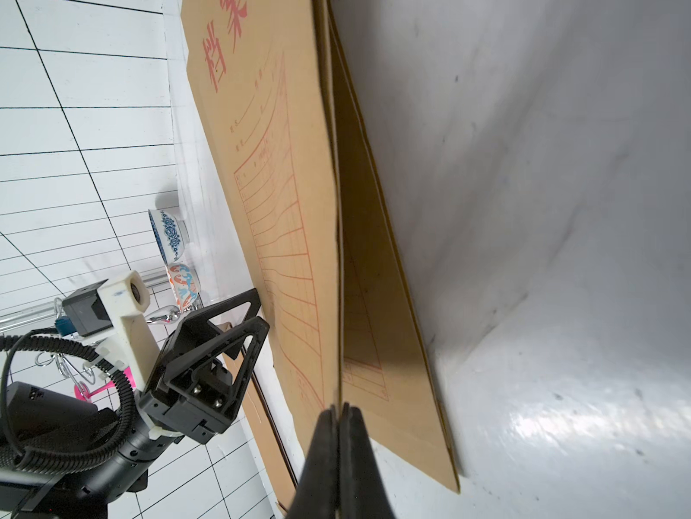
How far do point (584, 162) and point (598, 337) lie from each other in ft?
0.144

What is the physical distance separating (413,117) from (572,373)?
9.3 cm

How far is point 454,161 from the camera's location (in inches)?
3.89

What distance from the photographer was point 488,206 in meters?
0.094

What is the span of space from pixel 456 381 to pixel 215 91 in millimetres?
265

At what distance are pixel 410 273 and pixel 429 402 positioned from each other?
0.062 metres

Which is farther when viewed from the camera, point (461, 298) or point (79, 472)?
point (79, 472)

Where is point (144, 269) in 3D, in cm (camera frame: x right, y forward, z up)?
(-57.7, 81.9, -2.6)

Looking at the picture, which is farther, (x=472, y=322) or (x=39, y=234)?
(x=39, y=234)

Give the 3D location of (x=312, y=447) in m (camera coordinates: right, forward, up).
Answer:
(-0.009, 0.075, -0.045)

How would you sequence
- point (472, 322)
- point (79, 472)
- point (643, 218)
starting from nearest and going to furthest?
point (643, 218), point (472, 322), point (79, 472)

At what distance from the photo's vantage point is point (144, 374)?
0.242m

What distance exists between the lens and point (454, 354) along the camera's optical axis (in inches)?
4.83

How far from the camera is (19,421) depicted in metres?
0.212

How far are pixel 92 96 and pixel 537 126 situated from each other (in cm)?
54.1

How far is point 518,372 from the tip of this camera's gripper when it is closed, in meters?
0.063

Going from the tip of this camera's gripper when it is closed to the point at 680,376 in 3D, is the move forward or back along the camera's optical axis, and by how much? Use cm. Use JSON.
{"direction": "back", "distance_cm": 2.6}

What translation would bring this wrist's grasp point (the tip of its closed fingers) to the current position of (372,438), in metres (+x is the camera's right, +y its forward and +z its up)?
(0.019, 0.102, -0.063)

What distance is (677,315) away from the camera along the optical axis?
6.7 cm

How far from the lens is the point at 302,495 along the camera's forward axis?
0.202 ft

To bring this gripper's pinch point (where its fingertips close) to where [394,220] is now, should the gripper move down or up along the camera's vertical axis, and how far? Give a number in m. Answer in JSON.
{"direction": "up", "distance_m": 0.067}

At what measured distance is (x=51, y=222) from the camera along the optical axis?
1.767 feet

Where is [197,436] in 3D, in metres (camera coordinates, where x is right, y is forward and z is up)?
(-0.127, 0.246, -0.141)

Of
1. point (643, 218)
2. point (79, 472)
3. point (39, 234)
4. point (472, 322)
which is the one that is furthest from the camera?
point (39, 234)

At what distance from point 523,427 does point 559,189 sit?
8.0 centimetres

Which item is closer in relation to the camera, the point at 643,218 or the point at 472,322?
the point at 643,218

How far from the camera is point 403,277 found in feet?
0.445
